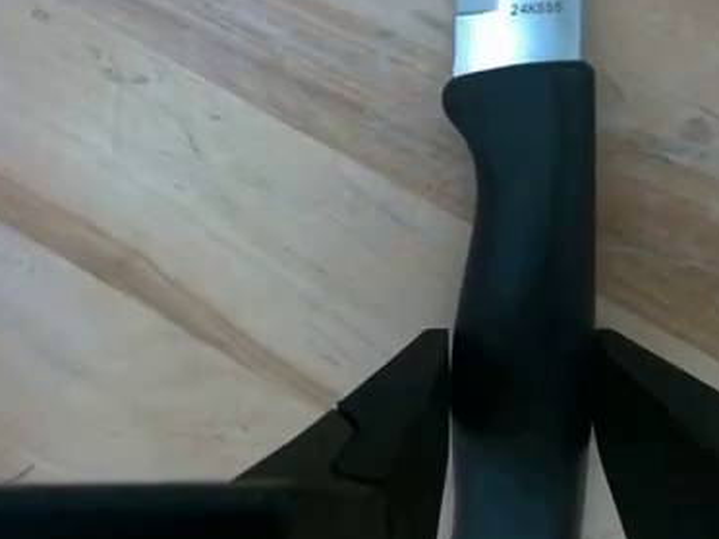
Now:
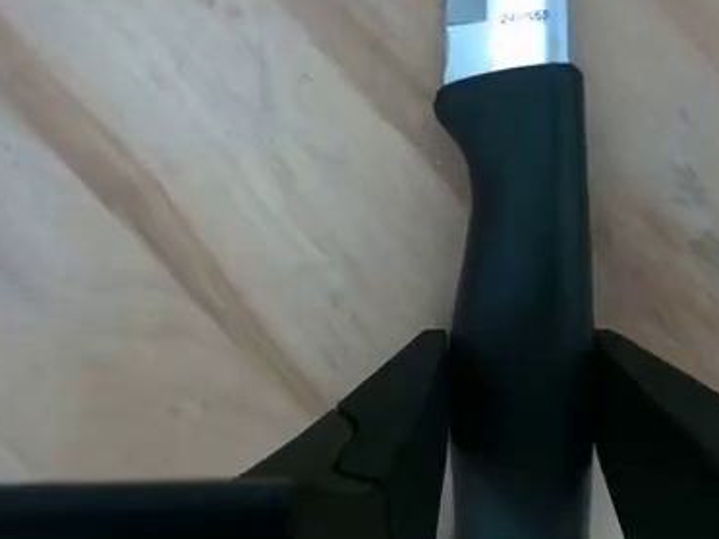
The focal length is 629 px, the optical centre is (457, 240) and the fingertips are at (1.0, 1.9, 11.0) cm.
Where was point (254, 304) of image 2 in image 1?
[256, 334]
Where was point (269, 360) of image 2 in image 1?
[286, 378]
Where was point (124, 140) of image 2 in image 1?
[98, 223]
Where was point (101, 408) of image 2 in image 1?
[165, 452]
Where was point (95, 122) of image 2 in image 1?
[69, 214]
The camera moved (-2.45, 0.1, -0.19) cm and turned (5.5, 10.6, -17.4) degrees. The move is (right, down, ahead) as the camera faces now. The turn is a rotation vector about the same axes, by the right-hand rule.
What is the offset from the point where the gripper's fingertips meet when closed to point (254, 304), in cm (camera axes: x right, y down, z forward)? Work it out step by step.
Match in image 1: (256, 334)
Lens distortion: small
Corrected for the turn = (256, 334) rotated by (-5.5, -10.6, 17.4) degrees = (84, 317)
Shift in x = 84 − 254 = -170 px
Pixels from centre = 84 − 457 = -373 px
Depth = (focal length × move right − pixels from centre × move ahead) ÷ shift = (629 × (-2.45) − (-373) × (-0.19)) ÷ (-170) = (-1541.05 − 70.87) ÷ (-170) = -1611.92 ÷ (-170) = 9.5 cm
Right of the camera = (x − centre x) × depth ÷ focal length = (254 − 457) × 9.5 ÷ 629 = -3.1 cm
Down from the camera = (y − centre y) × depth ÷ focal length = (304 − 240) × 9.5 ÷ 629 = 1.0 cm
From the fingertips = (right, down, depth) − fingertips = (-3.1, 1.0, 9.5) − (1.0, 1.9, 11.0) = (-4.1, -0.9, -1.5) cm
If I closed now, would that point be between the fingertips? maybe
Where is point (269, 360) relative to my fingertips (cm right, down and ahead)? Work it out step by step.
Match in image 1: (286, 378)
Lens distortion: small
Corrected for the turn = (286, 378) rotated by (-5.5, -10.6, 17.4) degrees = (101, 373)
Shift in x = 101 − 269 = -168 px
Pixels from centre = 101 − 457 = -356 px
Depth = (focal length × move right − pixels from centre × move ahead) ÷ shift = (629 × (-2.45) − (-356) × (-0.19)) ÷ (-168) = (-1541.05 − 67.64) ÷ (-168) = -1608.69 ÷ (-168) = 9.6 cm
Right of the camera = (x − centre x) × depth ÷ focal length = (269 − 457) × 9.6 ÷ 629 = -2.9 cm
Down from the camera = (y − centre y) × depth ÷ focal length = (360 − 240) × 9.6 ÷ 629 = 1.8 cm
From the fingertips = (right, down, depth) − fingertips = (-2.9, 1.8, 9.6) − (1.0, 1.9, 11.0) = (-3.9, -0.1, -1.4) cm
If I closed now, would that point be between the fingertips? maybe
